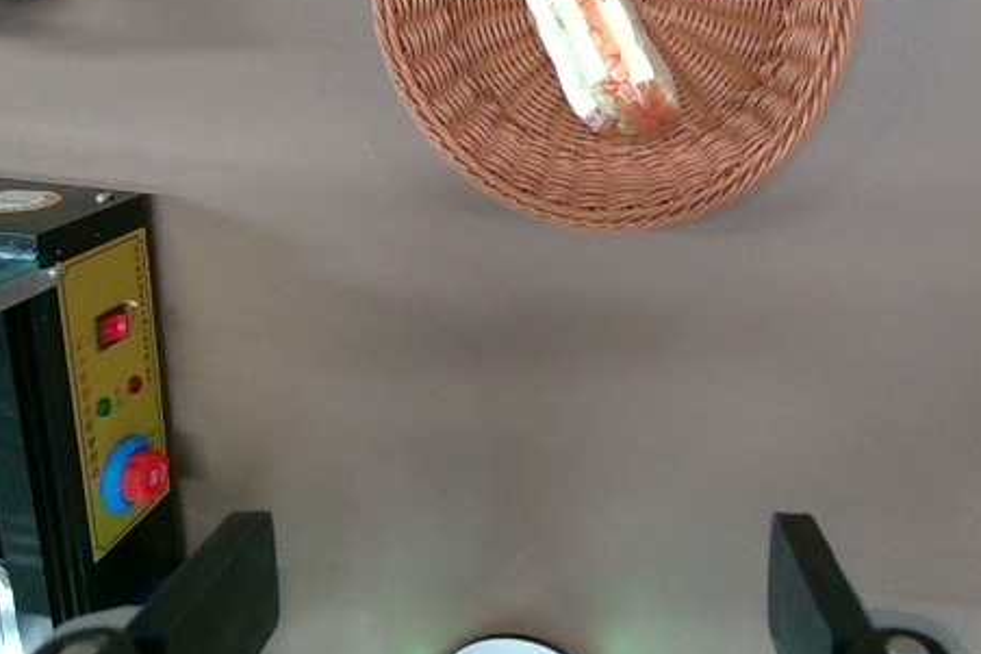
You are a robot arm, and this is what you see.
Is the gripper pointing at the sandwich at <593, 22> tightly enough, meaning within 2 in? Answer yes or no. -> No
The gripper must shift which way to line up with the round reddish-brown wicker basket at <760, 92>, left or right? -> right
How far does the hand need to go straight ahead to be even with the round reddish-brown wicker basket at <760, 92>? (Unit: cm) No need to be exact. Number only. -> 40
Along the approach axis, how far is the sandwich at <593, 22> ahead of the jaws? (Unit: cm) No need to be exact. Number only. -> 33
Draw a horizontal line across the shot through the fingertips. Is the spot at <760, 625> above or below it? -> Below
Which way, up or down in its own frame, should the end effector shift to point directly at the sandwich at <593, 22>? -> up
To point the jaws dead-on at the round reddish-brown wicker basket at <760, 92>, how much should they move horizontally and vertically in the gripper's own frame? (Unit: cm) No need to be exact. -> right: 12 and up: 9
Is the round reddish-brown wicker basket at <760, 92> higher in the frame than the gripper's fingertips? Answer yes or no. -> Yes
